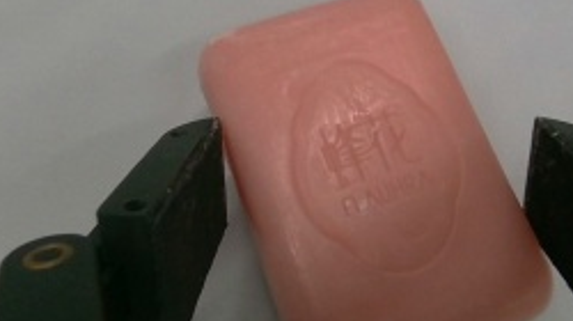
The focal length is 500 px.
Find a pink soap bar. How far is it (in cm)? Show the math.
Location: (406, 267)
Edges: (253, 228), (488, 144)
Apparent size = √((488 - 253)² + (228 - 144)²) = 250 px
Real size ≈ 5.0 cm
Distance = focal length × real size / apparent size = 500 × 5.0 / 250 = 10.0 cm
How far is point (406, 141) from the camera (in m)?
0.100
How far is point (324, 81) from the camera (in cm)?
10.3
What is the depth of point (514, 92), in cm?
13.7
